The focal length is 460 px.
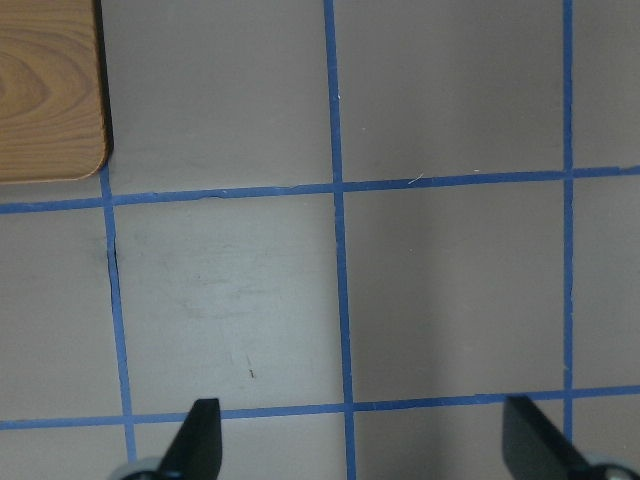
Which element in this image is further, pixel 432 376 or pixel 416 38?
pixel 432 376

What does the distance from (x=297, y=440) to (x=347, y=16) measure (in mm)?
449

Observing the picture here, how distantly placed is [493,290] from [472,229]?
0.228ft

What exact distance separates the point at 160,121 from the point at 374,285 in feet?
0.915

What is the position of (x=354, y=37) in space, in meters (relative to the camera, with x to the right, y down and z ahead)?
(0.030, -0.204, 0.467)

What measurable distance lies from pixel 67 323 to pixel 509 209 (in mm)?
483

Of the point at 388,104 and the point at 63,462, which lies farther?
the point at 63,462

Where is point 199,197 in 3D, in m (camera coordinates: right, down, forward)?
(-0.130, -0.043, 0.481)

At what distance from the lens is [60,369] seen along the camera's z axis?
49.6cm

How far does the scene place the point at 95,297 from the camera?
1.605ft

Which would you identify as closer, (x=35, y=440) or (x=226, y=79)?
(x=226, y=79)

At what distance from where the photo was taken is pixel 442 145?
1.567ft

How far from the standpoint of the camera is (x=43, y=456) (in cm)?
50.5

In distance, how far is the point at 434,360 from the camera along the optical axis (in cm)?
49.8

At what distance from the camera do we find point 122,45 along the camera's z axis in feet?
1.529

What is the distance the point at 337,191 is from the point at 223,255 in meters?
0.137

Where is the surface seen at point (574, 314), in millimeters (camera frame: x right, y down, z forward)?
(268, 81, 494)

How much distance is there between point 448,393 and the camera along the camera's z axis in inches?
19.73

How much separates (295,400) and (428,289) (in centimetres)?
18.7

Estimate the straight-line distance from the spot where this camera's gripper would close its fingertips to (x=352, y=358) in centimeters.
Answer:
34.4

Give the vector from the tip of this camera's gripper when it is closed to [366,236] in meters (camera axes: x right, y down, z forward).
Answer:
(0.032, -0.061, 0.325)

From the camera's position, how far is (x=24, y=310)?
49.0cm

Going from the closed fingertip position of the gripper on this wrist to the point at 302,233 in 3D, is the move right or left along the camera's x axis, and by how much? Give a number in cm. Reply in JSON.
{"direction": "left", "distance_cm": 3.5}

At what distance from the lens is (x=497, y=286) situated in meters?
0.491

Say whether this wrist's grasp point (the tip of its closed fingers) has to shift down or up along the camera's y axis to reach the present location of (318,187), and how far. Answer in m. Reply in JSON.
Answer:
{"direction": "up", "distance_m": 0.112}
